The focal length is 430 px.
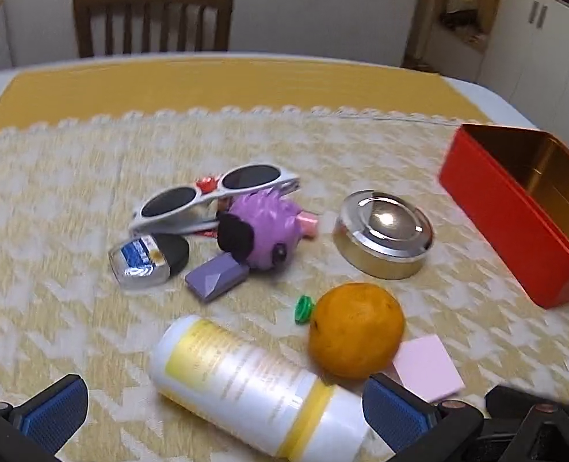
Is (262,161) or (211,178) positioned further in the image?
(262,161)

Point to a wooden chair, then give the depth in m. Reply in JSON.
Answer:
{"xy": [153, 16], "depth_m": 1.041}

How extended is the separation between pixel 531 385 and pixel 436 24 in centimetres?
313.4

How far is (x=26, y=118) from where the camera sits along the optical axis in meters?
0.40

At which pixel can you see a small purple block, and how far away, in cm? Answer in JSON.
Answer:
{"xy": [217, 278], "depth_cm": 25.9}

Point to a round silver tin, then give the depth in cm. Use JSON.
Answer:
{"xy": [384, 241], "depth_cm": 29.5}

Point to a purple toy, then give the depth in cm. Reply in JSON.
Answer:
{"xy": [260, 232], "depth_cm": 26.3}

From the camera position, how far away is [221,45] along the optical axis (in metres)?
1.02

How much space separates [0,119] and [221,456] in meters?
0.43

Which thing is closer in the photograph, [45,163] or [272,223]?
[272,223]

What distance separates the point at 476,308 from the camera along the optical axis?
0.29 metres

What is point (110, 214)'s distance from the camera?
1.005ft

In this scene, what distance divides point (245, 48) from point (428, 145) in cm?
92.4

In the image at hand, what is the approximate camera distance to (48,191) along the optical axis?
1.039 ft

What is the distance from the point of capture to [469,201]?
37.4 cm

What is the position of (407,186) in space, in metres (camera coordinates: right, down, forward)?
(0.116, -0.043, 0.396)

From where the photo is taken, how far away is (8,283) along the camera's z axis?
0.24m

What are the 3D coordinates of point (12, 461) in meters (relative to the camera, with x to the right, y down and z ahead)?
(-0.049, 0.041, 0.058)

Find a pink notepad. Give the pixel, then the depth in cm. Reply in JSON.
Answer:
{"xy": [428, 368], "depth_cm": 23.7}

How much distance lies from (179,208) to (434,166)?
0.920 ft

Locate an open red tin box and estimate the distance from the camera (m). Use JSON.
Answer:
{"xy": [542, 220], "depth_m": 0.296}

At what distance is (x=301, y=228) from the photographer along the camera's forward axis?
0.929 ft

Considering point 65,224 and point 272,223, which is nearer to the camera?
point 272,223
